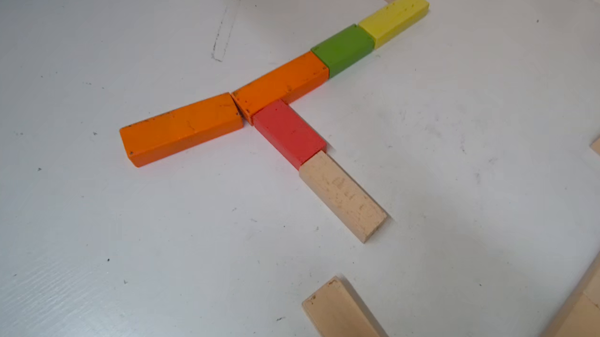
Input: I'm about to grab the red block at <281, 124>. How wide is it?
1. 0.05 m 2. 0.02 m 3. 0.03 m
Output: 3.
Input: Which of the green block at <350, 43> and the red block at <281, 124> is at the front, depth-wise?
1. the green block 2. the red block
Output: 2.
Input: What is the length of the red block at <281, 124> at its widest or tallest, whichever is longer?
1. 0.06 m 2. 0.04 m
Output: 1.
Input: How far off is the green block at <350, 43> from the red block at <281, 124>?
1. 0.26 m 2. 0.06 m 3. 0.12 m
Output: 3.
